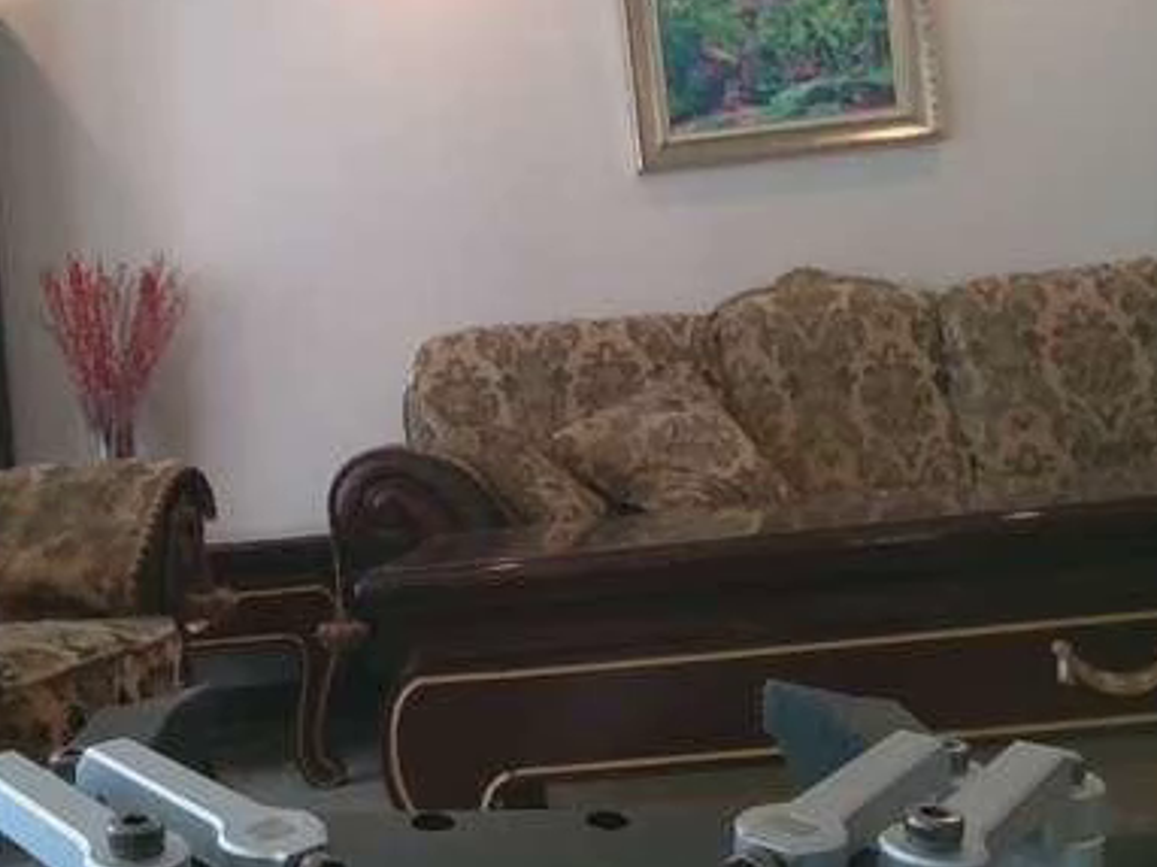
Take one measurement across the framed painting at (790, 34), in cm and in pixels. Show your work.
Actual span ≈ 78.4 cm
Edge pixels: (630, 55), (927, 17)
Span in the image = √((927 - 630)² + (55 - 17)²) = 299 px
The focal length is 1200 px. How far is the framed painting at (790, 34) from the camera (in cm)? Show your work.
Depth = focal length × actual span / span in the image = 1200 × 78.4 / 299 = 314.6 cm
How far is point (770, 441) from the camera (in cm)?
282.6
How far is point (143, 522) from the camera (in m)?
1.749
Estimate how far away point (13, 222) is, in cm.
335.0
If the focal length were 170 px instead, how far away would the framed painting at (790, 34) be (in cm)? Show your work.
Depth = focal length × actual span / span in the image = 170 × 78.4 / 299 = 44.6 cm
